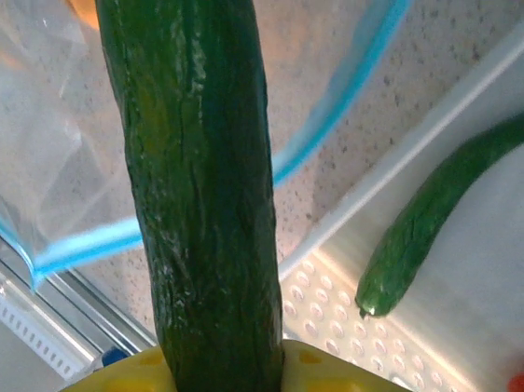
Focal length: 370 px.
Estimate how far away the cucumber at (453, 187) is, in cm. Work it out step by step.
Actual size ≈ 12.0 cm
Edge pixels: (360, 308), (504, 122)
Size in the image = √((504 − 360)² + (308 − 122)²) = 235 px
Distance from the camera = focal length × actual size / size in the image = 370 × 12.0 / 235 = 18.9 cm
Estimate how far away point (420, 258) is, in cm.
19.5
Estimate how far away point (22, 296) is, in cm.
39.4
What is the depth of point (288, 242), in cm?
25.2
